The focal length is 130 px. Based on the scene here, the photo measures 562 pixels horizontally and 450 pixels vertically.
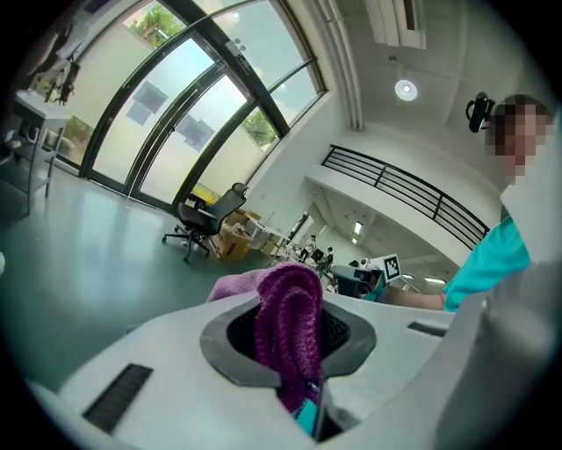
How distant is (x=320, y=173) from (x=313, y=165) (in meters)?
0.358

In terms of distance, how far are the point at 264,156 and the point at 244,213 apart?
1.333m

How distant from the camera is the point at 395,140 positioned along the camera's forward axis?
2.898 metres

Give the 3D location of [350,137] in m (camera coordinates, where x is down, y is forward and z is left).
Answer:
(-2.786, 3.540, -2.136)

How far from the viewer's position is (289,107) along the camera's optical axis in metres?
2.399

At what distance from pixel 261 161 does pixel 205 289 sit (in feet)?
8.354

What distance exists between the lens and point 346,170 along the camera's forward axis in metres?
3.351

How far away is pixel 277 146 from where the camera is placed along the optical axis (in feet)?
8.772

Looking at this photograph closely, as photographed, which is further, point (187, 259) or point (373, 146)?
point (373, 146)

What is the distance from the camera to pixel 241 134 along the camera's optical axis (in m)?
2.094

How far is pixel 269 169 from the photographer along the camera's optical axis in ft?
8.653

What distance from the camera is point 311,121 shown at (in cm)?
266.1

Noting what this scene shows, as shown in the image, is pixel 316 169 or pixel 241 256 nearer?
pixel 241 256

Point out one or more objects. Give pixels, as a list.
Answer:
- cloth (289, 330)

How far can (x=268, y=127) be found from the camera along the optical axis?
237.2 cm

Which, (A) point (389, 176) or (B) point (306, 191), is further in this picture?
(B) point (306, 191)

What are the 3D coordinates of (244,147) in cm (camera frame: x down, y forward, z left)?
(-148.3, 228.0, 74.6)

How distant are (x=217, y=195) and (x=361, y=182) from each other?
10.687ft
